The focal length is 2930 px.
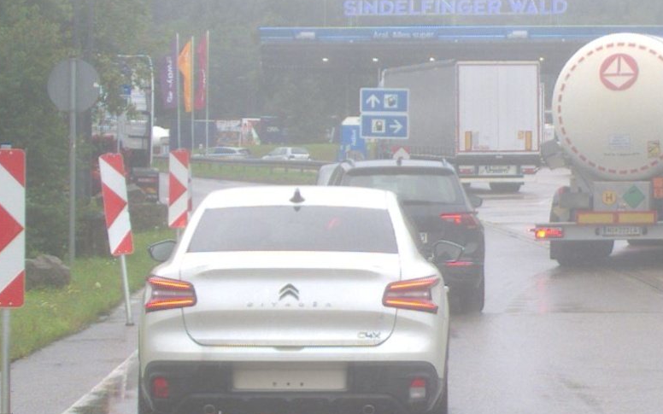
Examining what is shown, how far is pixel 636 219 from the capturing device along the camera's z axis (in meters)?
40.4

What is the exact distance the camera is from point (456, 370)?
1578 cm

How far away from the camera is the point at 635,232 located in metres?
40.4

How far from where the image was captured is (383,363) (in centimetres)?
1556

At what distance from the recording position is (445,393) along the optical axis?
15.7 meters

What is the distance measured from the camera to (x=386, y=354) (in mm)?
15592

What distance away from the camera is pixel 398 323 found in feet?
51.3
